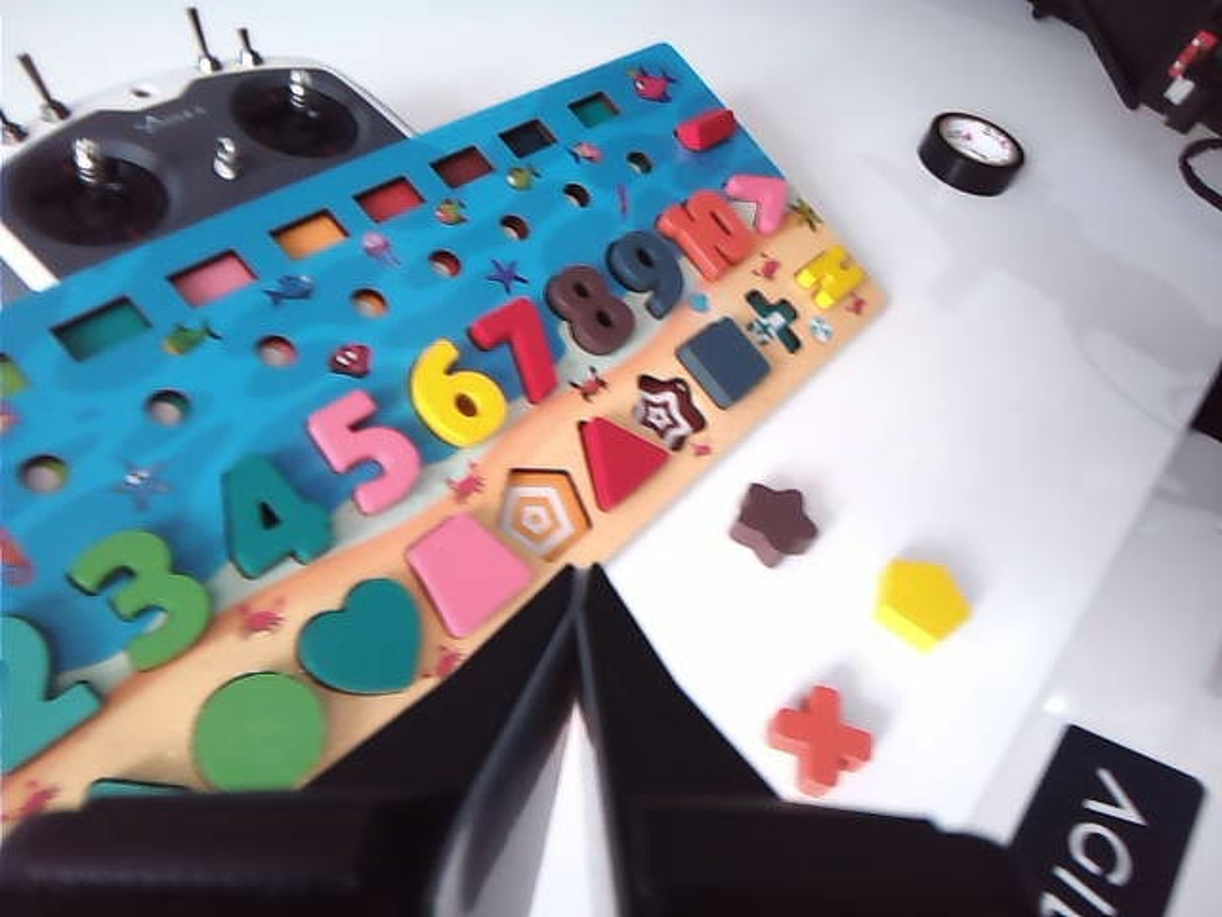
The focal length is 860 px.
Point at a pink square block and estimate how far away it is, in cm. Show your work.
Location: (468, 572)
Endpoints: (435, 529), (496, 610)
Apparent span = √((496 - 435)² + (610 - 529)²) = 101 px
Physical span ≈ 3.6 cm
Distance = focal length × physical span / apparent span = 860 × 3.6 / 101 = 30.7 cm
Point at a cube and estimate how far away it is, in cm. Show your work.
Location: (724, 360)
Endpoints: (699, 333), (749, 391)
Apparent span = √((749 - 699)² + (391 - 333)²) = 77 px
Physical span ≈ 3.6 cm
Distance = focal length × physical span / apparent span = 860 × 3.6 / 77 = 40.2 cm
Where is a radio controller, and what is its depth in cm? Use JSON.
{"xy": [174, 144], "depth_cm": 36.5}
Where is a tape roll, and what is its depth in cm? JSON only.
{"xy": [969, 151], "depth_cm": 61.2}
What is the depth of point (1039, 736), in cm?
40.0
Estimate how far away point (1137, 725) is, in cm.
41.6
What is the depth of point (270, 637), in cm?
27.8
